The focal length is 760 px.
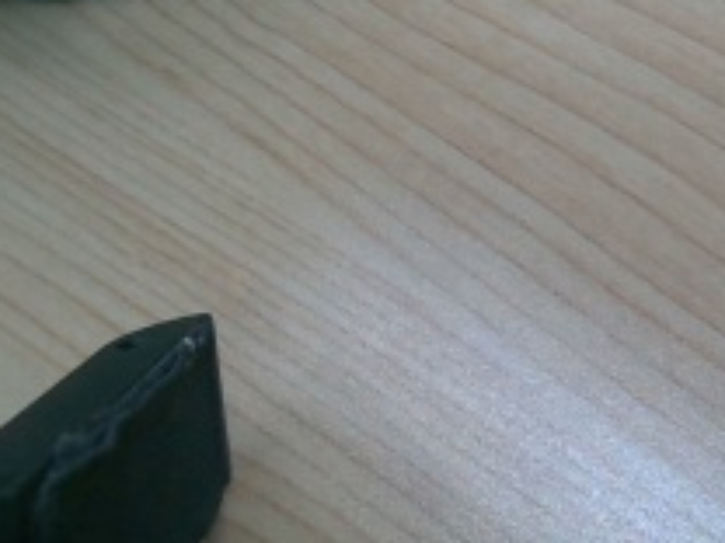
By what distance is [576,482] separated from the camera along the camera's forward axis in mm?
95

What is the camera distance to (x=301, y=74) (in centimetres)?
13.8

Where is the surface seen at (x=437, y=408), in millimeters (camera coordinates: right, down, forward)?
(10, 19, 103)

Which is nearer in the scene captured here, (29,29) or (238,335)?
(238,335)

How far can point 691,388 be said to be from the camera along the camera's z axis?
99 millimetres

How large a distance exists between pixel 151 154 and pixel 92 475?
0.254 feet

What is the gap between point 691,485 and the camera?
0.092 metres

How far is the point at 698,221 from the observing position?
0.365 feet

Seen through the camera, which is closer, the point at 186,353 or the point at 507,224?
the point at 186,353

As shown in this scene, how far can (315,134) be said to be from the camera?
13.1cm

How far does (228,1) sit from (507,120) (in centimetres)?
6.0

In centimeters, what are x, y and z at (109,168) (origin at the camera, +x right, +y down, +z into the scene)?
(-4.0, -1.7, 13.3)

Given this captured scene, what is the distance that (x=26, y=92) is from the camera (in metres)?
0.145

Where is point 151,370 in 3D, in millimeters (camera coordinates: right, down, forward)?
(-20, 10, 78)

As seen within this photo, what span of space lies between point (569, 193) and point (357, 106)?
40 millimetres

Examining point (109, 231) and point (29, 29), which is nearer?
point (109, 231)

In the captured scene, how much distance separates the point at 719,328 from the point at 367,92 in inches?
2.79

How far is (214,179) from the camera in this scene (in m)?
0.129

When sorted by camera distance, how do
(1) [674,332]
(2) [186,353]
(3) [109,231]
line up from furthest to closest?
(3) [109,231], (1) [674,332], (2) [186,353]

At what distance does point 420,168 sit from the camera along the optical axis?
0.407 feet

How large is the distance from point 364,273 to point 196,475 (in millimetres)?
43

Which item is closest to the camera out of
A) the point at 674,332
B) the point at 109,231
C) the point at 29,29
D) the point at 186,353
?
the point at 186,353

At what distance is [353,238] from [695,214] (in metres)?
0.053
